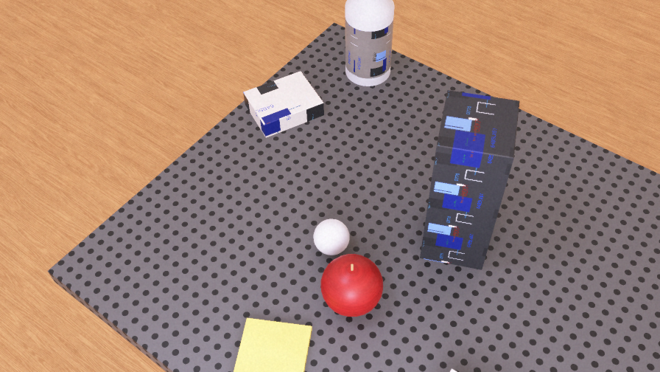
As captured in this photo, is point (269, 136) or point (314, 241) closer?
point (314, 241)

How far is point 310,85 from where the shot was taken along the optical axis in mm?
974

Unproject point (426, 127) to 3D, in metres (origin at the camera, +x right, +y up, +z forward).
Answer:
(0.133, 0.081, 0.955)

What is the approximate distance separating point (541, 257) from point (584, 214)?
0.292ft

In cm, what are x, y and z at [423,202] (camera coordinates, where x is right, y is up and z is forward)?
(11.9, -2.1, 87.5)

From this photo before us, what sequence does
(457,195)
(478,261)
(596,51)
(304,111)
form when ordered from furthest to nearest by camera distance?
(596,51) > (304,111) > (478,261) > (457,195)

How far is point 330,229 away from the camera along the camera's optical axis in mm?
801

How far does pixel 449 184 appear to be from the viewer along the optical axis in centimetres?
70.5

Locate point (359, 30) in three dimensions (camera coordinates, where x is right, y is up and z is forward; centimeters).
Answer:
(4.0, 20.9, 93.2)

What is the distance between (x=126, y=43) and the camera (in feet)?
6.660

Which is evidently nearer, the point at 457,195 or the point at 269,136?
the point at 457,195

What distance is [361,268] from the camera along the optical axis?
2.442 feet

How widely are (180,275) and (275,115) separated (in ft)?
0.841

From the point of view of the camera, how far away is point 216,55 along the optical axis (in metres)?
1.989

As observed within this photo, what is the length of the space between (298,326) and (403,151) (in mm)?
292

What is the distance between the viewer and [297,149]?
0.935 metres

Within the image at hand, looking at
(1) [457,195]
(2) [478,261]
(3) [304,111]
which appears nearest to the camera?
(1) [457,195]

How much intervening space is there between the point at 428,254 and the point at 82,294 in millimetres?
406

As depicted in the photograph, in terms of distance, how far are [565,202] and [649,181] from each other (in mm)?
118

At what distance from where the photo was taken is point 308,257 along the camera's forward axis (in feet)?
2.718

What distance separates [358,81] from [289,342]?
0.417 m

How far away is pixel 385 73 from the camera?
1003 millimetres

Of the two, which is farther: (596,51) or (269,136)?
(596,51)
